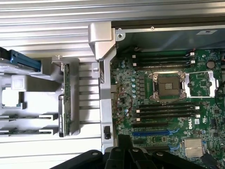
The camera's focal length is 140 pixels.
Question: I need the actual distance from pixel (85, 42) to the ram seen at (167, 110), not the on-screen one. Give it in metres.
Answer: 0.285 metres

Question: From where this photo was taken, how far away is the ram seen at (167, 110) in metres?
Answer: 0.355 metres

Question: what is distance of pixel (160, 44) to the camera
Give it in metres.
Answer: 0.317 metres

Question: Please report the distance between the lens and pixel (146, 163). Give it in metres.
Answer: 0.086 metres

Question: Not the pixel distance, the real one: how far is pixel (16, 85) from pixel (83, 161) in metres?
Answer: 0.207 metres

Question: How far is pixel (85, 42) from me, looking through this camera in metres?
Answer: 0.385 metres

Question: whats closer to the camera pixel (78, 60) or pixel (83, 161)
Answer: pixel (83, 161)

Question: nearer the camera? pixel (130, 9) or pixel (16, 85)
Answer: pixel (16, 85)

